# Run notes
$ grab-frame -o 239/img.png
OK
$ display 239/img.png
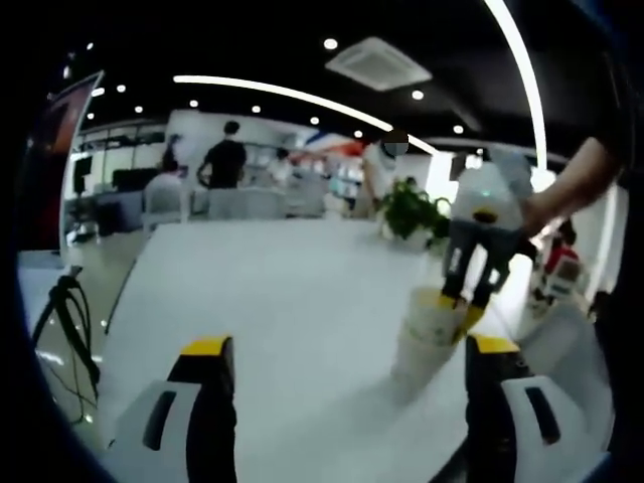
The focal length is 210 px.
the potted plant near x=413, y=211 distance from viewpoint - 876 millimeters
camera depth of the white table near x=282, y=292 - 455 millimeters
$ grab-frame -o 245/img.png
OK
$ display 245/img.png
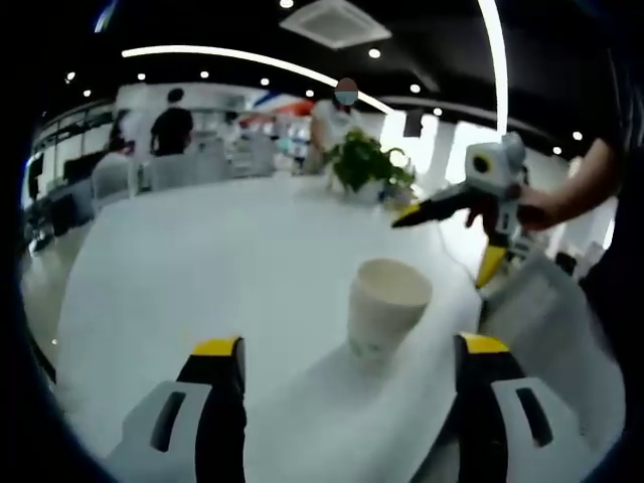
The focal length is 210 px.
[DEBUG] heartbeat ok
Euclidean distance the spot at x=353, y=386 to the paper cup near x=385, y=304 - 107 millimeters
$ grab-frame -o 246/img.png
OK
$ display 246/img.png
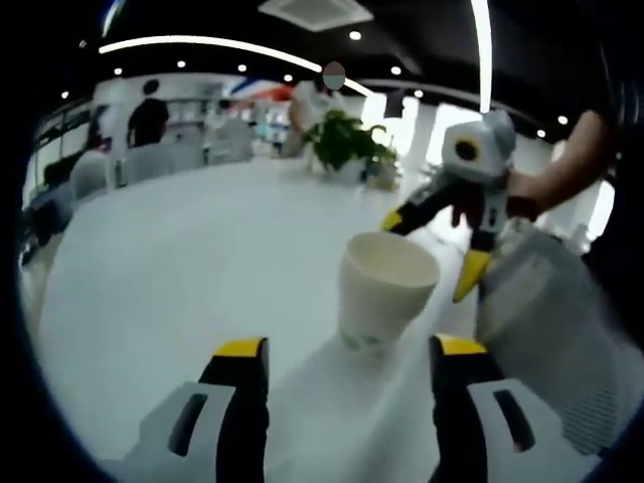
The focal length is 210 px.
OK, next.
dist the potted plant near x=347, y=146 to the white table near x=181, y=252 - 685 millimeters
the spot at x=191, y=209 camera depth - 425 millimeters
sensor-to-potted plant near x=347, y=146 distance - 761 millimeters
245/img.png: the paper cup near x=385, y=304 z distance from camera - 163 millimeters
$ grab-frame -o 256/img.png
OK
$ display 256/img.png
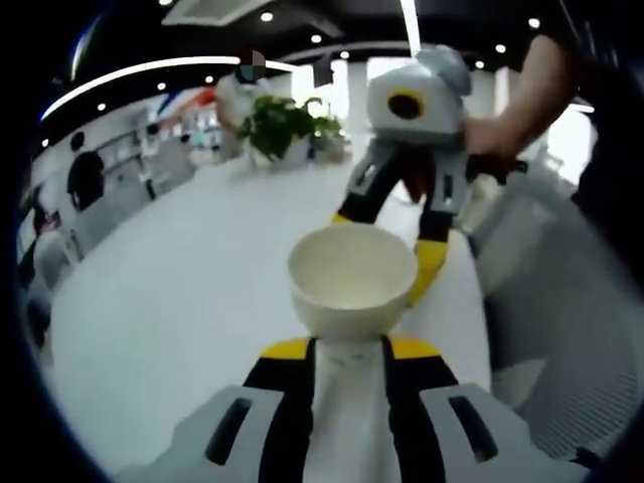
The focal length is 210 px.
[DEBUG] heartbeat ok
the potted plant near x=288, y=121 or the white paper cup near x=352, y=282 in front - the white paper cup
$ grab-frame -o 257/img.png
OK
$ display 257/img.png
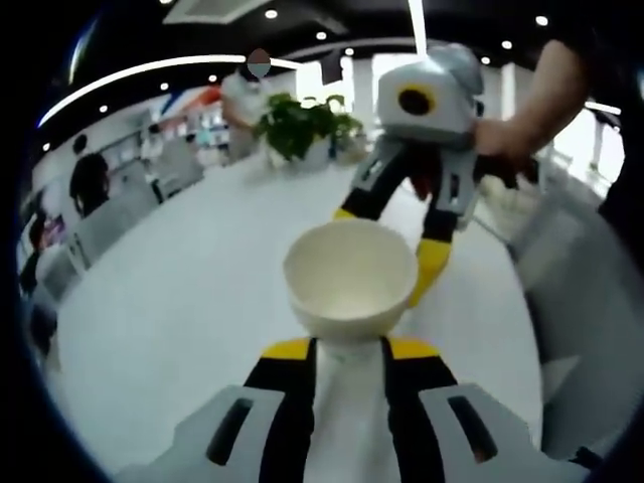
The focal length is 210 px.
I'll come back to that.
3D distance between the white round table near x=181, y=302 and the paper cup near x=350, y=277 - 301 millimeters
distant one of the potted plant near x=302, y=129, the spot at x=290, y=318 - the potted plant near x=302, y=129
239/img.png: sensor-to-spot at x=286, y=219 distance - 1241 millimeters
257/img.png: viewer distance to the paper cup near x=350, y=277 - 140 millimeters
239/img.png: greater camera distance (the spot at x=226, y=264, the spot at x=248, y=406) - the spot at x=226, y=264
